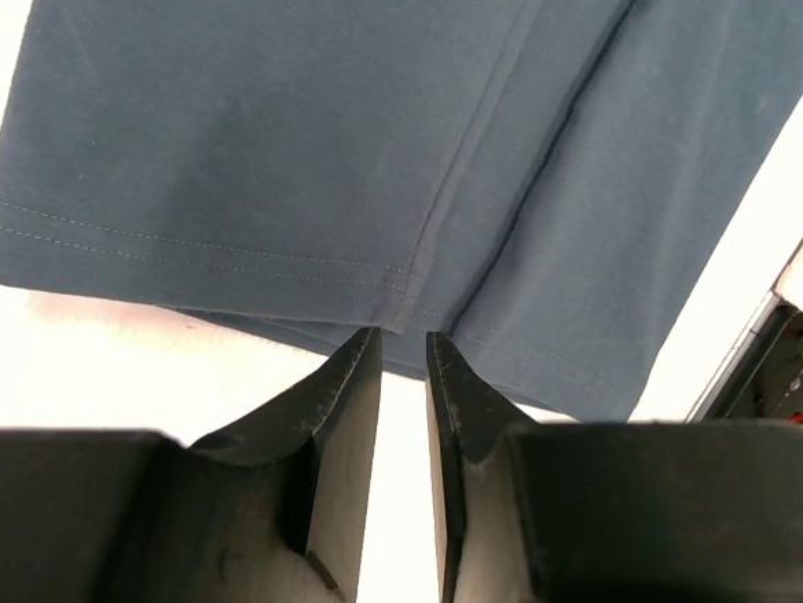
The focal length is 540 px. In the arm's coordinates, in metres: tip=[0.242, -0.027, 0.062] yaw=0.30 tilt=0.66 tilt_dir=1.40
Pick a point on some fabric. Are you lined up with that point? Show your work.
Fabric: pixel (498, 145)
Where the gripper would land if lowered vertically: (366, 293)
Error right in the picture ≈ 0.048 m
Error up in the picture ≈ 0.050 m
Picture right, in the arm's axes = (cos(yaw), sin(yaw)) = (cos(0.30), sin(0.30)) = (0.955, 0.296)
Picture up, in the arm's axes = (-sin(yaw), cos(yaw)) = (-0.296, 0.955)
Move = error right × picture right + error up × picture up = 0.048 × (0.955, 0.296) + 0.050 × (-0.296, 0.955) = (0.031, 0.062) m
Goal = tip + move = (0.242, -0.027) + (0.031, 0.062) = (0.273, 0.035) m
Distance to move = √(0.031² + 0.062²) = 0.069 m
Lined up (within 0.02 m)? 0.069 ≥ 0.02, so no
